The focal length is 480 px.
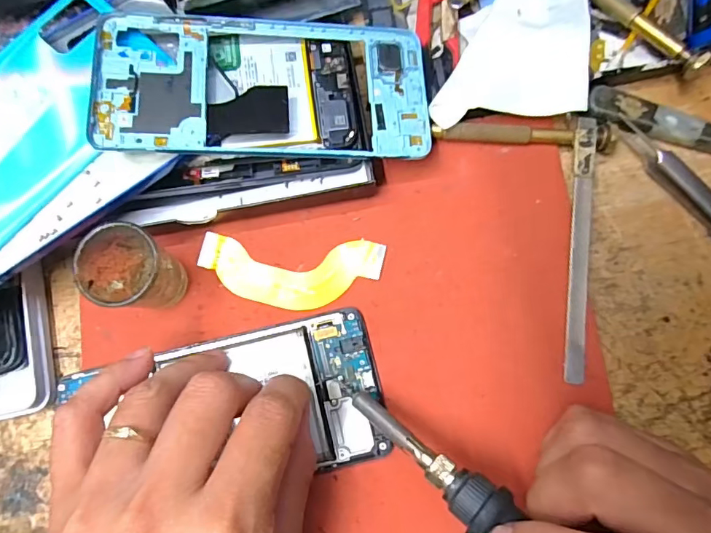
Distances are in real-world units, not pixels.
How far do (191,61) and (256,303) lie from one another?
0.122 m

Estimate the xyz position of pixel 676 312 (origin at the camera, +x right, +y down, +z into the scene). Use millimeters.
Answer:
(156, 23, 246)

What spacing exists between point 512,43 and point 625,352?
0.533ft

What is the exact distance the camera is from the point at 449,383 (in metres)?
0.233

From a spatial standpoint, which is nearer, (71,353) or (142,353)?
(142,353)

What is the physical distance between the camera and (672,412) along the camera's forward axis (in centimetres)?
23.6

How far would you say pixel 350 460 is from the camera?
22.2cm

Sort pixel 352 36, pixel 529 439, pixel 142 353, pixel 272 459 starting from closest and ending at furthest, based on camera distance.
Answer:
pixel 272 459, pixel 142 353, pixel 529 439, pixel 352 36

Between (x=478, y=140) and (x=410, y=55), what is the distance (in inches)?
2.20

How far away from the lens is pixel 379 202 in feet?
0.823

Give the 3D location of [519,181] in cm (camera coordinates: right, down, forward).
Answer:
(8.4, -4.3, 25.5)

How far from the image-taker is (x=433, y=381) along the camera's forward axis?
0.234m

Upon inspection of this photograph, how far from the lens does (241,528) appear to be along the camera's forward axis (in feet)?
0.470

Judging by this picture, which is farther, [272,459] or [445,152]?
[445,152]

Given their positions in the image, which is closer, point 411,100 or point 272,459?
point 272,459

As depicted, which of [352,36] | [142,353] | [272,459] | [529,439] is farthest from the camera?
[352,36]

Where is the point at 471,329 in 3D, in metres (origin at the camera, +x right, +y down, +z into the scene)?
(0.056, 0.031, 0.238)

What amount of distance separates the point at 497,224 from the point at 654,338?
9.2 centimetres

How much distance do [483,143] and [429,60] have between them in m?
0.054

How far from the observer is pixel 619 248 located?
9.92 inches

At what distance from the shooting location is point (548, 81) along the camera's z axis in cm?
24.7

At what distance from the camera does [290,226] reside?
25.1cm

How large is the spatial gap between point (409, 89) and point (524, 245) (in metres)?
0.097
